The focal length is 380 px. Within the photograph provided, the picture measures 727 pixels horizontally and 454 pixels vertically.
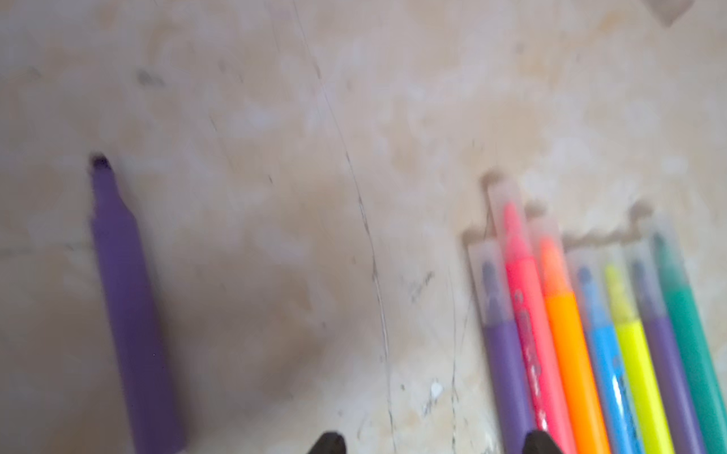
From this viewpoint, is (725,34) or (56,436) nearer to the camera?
(56,436)

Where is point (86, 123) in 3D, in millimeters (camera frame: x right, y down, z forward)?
(-117, -42, 192)

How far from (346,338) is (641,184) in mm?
170

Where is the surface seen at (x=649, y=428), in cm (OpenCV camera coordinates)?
(12.9, 8.5, 15.0)

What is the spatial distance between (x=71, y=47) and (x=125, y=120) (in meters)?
0.039

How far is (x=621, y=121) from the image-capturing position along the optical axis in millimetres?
188

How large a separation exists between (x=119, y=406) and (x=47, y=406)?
0.025m

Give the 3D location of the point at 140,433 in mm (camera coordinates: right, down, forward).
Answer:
(-82, 73, 159)

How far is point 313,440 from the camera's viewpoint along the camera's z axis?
16.7 centimetres

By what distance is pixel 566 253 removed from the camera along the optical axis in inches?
6.66

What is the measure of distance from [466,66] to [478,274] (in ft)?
0.334

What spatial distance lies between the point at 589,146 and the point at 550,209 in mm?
40

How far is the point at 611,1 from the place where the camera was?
20.0cm

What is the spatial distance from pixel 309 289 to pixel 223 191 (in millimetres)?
57

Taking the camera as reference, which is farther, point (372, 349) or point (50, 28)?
point (50, 28)

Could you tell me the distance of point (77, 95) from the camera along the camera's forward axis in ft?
0.638

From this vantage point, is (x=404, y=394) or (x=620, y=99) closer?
(x=404, y=394)

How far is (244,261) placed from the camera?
18.0cm

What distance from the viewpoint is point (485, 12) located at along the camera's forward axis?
0.655 ft

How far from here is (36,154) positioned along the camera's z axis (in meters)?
0.190

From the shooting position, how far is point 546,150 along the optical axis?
18.7cm
